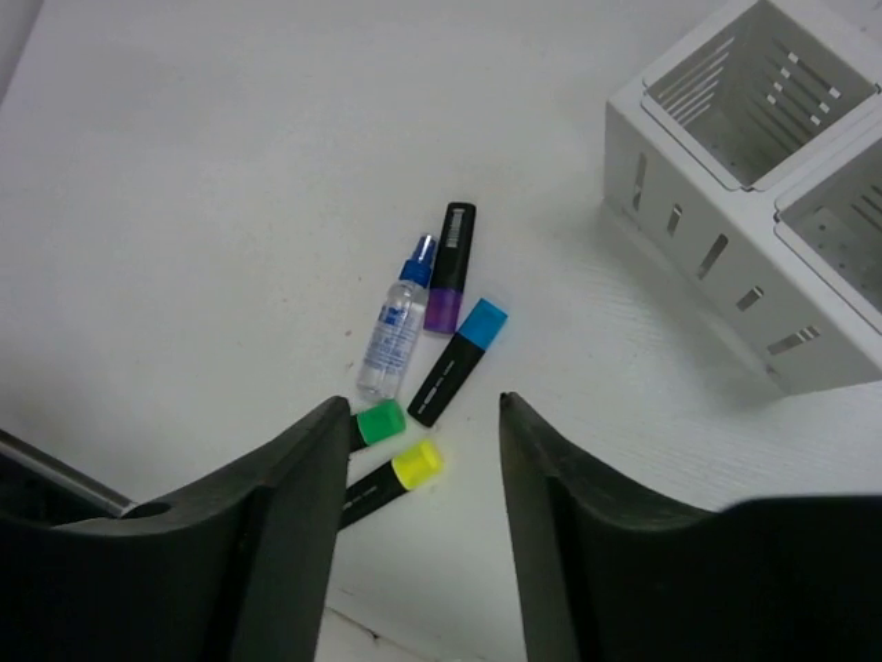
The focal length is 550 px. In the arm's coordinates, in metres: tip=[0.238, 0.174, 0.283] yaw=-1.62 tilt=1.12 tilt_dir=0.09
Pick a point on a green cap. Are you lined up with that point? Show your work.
Green cap: pixel (378, 424)
Where the gripper would land if lowered vertically: (540, 436)
Offset right in the picture ≈ -0.118 m
Offset up in the picture ≈ 0.012 m
Picture right, in the arm's axes = (cos(yaw), sin(yaw)) = (cos(-1.62), sin(-1.62)) = (-0.049, -0.999)
Picture up, in the arm's axes = (-sin(yaw), cos(yaw)) = (0.999, -0.049)
Move = offset right · picture right + offset up · picture up = -0.118 · (-0.049, -0.999) + 0.012 · (0.999, -0.049) = (0.018, 0.117) m
Goal = tip + move = (0.238, 0.174) + (0.018, 0.117) = (0.256, 0.291) m
Length of the move = √(0.018² + 0.117²) = 0.118 m
Lined up (within 0.02 m)? 0.118 ≥ 0.02, so no
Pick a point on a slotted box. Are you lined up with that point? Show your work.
Slotted box: pixel (731, 131)
Where the gripper would land if lowered vertically: (540, 436)
Offset right in the picture ≈ 0.140 m
Offset up in the picture ≈ 0.191 m
Picture right, in the arm's axes = (cos(yaw), sin(yaw)) = (cos(-1.62), sin(-1.62)) = (-0.049, -0.999)
Picture up, in the arm's axes = (-sin(yaw), cos(yaw)) = (0.999, -0.049)
Move = offset right · picture right + offset up · picture up = 0.140 · (-0.049, -0.999) + 0.191 · (0.999, -0.049) = (0.184, -0.149) m
Goal = tip + move = (0.238, 0.174) + (0.184, -0.149) = (0.422, 0.025) m
Length of the move = √(0.184² + (-0.149)²) = 0.237 m
Lined up (within 0.02 m)? 0.237 ≥ 0.02, so no
